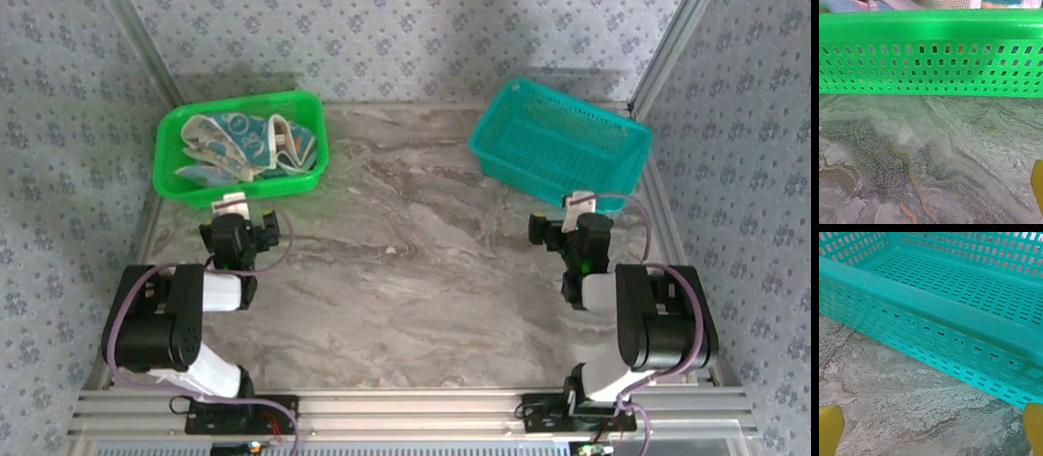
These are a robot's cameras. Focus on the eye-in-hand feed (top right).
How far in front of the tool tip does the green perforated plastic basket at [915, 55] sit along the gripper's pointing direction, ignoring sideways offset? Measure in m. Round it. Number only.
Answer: 0.06
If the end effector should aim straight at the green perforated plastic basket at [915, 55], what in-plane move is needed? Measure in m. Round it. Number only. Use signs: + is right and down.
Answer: 0.00, -0.03
